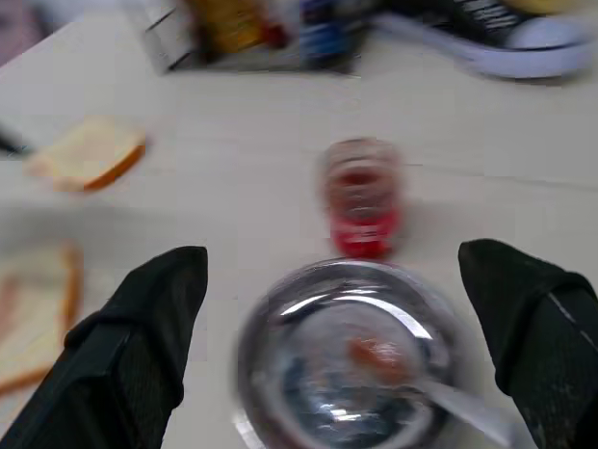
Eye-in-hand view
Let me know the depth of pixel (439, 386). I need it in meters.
0.210 meters
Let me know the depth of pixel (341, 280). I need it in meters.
0.280 meters
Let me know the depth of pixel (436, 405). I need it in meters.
0.209 meters
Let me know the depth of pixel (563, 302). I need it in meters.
0.064 meters
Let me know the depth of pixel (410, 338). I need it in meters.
0.245 meters
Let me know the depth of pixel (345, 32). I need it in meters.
0.464 meters
